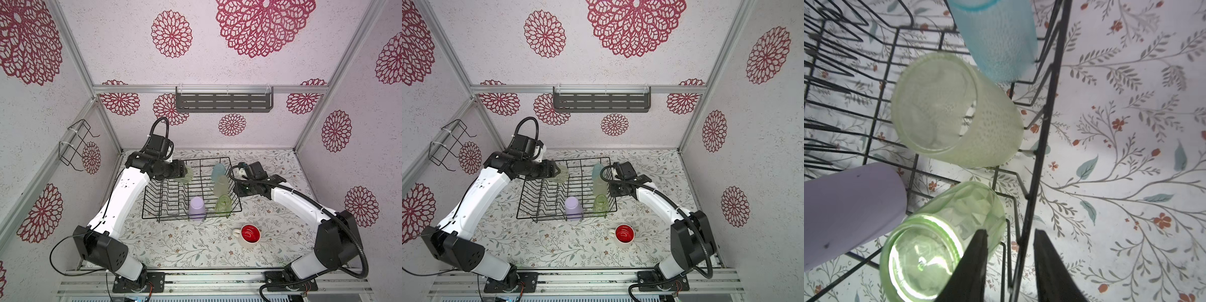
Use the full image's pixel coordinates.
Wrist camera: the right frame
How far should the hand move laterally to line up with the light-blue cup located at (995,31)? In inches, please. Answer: 0.4 to the left
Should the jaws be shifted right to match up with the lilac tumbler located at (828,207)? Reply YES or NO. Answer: NO
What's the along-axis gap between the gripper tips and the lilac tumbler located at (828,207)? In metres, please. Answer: 0.052
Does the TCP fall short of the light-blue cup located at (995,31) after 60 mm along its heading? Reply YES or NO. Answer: YES
